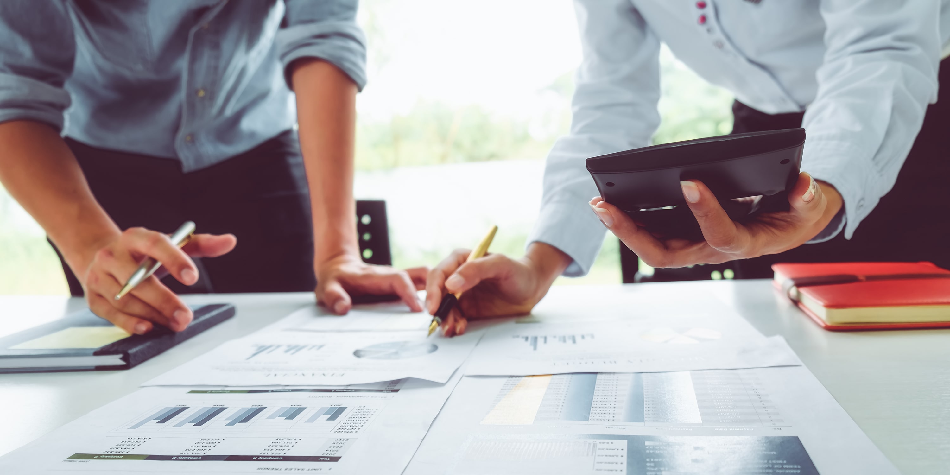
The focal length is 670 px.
What's the as-the-crow-flies distance from the black trousers located at (216,207) to the financial report paper located at (325,360)?
About 490 mm.
Please compare the black trousers located at (216,207) and the financial report paper located at (325,360) and say which is nearer to the camera.
The financial report paper.
